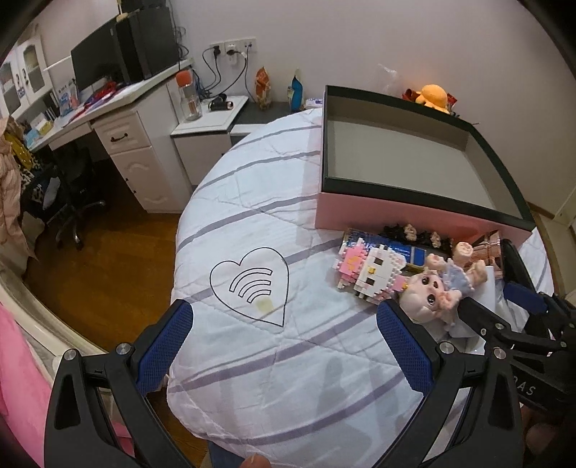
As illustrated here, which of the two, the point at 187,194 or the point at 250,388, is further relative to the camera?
the point at 187,194

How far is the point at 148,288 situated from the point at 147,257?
17.8 centimetres

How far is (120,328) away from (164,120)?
3.312 feet

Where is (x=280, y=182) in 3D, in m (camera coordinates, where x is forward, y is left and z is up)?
(0.233, 0.002, 0.058)

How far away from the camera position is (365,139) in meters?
0.280

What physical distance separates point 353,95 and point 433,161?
0.521ft

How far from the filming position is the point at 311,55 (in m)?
0.810

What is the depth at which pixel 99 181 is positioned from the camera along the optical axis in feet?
4.601

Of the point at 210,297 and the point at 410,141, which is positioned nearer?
the point at 210,297

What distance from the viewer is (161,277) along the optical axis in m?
0.957

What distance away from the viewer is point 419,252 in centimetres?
16.8

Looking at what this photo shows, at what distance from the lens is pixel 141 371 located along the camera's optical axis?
0.055 meters

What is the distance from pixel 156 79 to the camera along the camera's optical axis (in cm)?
64.6

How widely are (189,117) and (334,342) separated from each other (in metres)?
1.104

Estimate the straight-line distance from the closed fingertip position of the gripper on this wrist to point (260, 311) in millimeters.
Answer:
38

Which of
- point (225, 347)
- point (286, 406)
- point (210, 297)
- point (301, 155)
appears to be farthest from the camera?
point (301, 155)

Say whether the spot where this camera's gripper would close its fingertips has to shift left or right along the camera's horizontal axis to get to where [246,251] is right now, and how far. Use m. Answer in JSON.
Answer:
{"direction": "left", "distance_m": 0.031}

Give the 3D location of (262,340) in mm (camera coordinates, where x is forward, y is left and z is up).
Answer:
(146, 14, -74)

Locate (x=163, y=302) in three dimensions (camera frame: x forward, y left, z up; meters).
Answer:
(0.886, 0.549, -0.300)

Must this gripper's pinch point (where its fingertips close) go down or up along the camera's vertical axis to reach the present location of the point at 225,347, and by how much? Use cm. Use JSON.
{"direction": "down", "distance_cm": 4.6}

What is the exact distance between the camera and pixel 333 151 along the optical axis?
262 mm

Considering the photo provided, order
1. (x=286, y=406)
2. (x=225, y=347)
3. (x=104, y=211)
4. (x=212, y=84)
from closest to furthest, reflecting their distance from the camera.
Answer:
1. (x=286, y=406)
2. (x=225, y=347)
3. (x=212, y=84)
4. (x=104, y=211)

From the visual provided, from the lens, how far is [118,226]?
1142mm

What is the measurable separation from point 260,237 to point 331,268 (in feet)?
0.219

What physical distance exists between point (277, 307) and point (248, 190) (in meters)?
0.125

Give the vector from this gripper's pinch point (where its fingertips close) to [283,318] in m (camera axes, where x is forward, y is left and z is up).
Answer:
(0.025, -0.001, -0.025)

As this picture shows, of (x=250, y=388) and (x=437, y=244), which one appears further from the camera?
(x=437, y=244)
